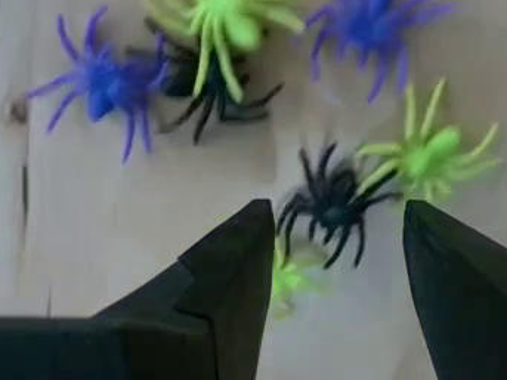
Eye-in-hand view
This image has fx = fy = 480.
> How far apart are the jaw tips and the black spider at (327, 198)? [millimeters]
12 mm.
